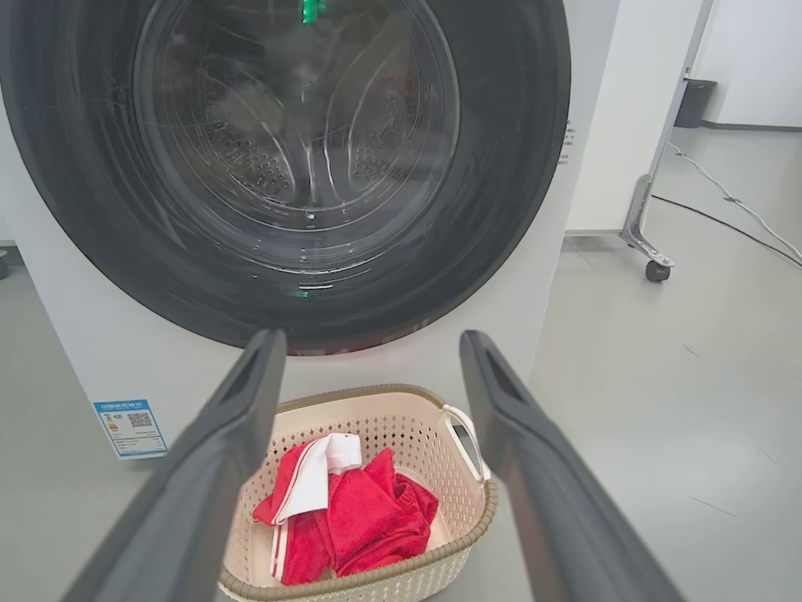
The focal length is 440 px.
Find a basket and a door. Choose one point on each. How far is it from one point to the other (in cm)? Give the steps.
Basket: at (380, 408), depth ≈ 56.9 cm
Door: at (290, 134), depth ≈ 44.6 cm
Difference across the image ≈ 32.2 cm
Depth difference = 56.9 - 44.6 = 12.3 cm
Straight-line distance = sqrt(difference across the image^2 + depth difference^2) = sqrt(32.2^2 + 12.3^2) = 34.5 cm
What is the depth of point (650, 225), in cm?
144.0
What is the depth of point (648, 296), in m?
1.06
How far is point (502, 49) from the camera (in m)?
0.36
